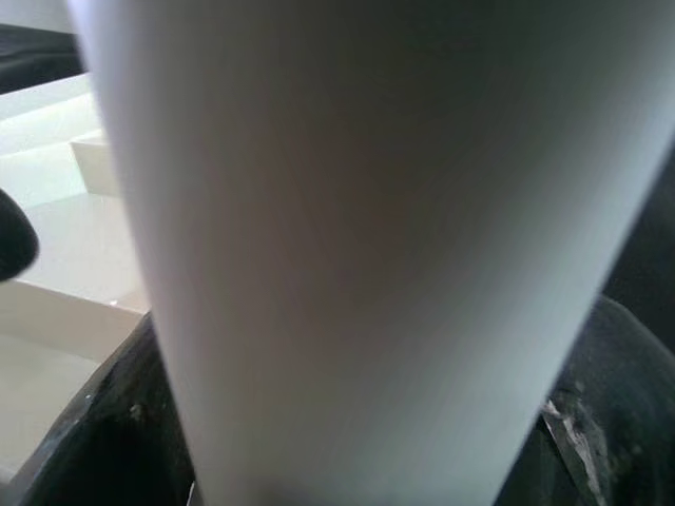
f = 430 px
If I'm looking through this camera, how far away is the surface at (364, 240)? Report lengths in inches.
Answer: 1.9
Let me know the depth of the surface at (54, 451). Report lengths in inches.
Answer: 2.1
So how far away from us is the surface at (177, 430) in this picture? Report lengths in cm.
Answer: 6.4
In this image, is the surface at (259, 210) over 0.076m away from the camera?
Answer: No.
